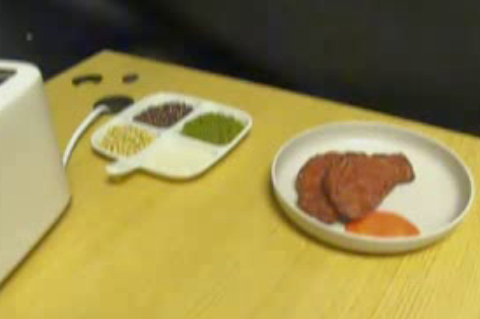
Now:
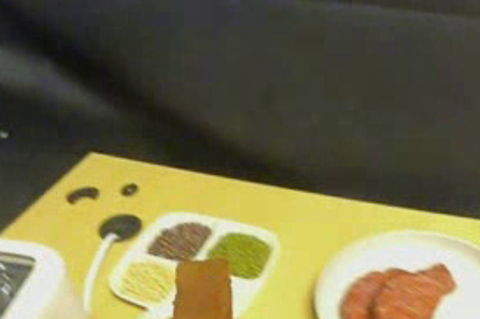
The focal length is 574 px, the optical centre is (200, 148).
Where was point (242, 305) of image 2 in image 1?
[203, 163]
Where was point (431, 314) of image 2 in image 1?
[384, 193]
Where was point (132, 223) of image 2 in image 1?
[124, 101]
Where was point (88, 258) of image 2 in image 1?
[77, 123]
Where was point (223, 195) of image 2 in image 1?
[212, 86]
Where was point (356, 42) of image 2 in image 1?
out of view
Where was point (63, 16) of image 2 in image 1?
out of view
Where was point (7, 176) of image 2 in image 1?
hidden
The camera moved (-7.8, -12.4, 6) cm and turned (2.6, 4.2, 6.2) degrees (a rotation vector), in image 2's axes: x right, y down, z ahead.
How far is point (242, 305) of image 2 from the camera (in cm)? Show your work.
Match in image 1: (203, 163)
Lens distortion: too large to triangulate
Depth ≈ 54.0 cm
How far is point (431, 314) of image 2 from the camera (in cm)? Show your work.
Match in image 1: (384, 193)
Lens distortion: too large to triangulate
Depth ≈ 48.1 cm
